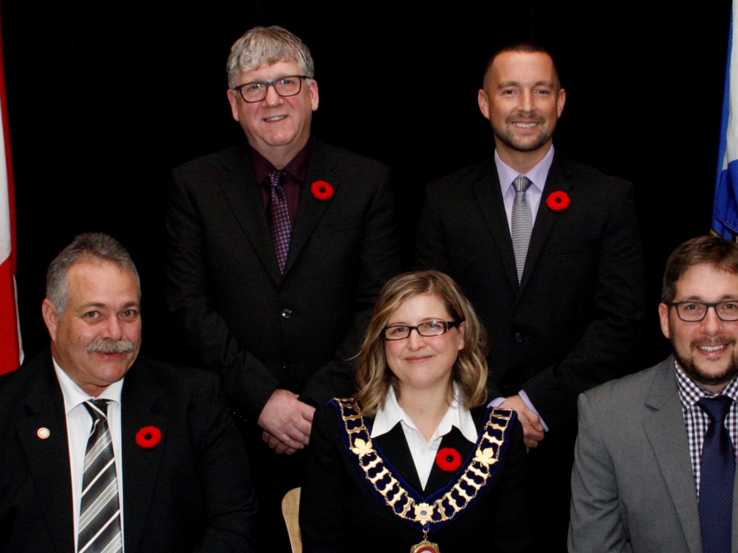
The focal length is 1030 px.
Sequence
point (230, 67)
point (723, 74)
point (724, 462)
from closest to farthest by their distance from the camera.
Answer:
1. point (724, 462)
2. point (230, 67)
3. point (723, 74)

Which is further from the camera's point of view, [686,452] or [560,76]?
[560,76]

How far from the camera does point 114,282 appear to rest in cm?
255

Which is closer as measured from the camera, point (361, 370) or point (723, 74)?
point (361, 370)

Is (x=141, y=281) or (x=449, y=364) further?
(x=141, y=281)

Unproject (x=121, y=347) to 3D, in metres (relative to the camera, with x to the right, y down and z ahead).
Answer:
(-0.60, 0.17, 2.50)

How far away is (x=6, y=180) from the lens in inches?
135

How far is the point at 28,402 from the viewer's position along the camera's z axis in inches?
98.4

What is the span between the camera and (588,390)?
259 cm

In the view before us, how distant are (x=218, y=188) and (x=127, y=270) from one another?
0.59m

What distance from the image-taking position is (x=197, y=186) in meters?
3.09

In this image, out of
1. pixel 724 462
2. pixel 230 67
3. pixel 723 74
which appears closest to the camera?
pixel 724 462

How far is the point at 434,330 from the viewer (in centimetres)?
255

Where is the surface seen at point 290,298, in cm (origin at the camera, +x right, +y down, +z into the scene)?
(-23, 6, 305)

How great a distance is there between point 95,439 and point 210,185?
90 cm

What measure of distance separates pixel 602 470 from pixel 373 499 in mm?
562

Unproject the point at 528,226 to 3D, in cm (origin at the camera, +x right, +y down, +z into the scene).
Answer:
(48, -15, 310)

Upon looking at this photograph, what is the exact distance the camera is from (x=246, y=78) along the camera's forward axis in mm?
3023

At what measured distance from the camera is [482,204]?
310 centimetres

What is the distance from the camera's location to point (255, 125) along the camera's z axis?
9.96ft

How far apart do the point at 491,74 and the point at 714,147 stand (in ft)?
3.85

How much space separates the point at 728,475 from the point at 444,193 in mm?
1201

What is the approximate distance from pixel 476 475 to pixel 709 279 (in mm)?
740
